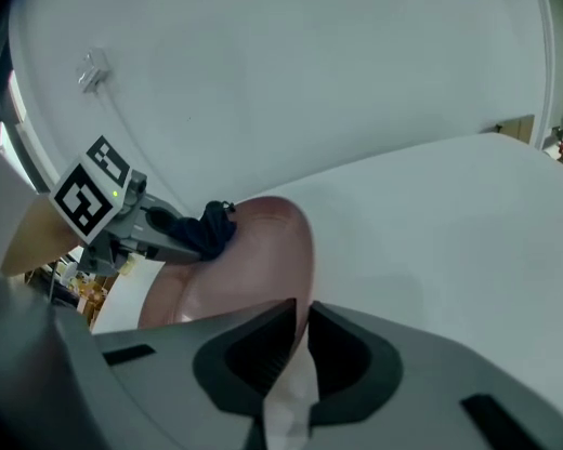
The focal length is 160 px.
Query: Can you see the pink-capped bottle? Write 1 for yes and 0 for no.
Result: 0
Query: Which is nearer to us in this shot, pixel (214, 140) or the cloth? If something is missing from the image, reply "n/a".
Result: The cloth.
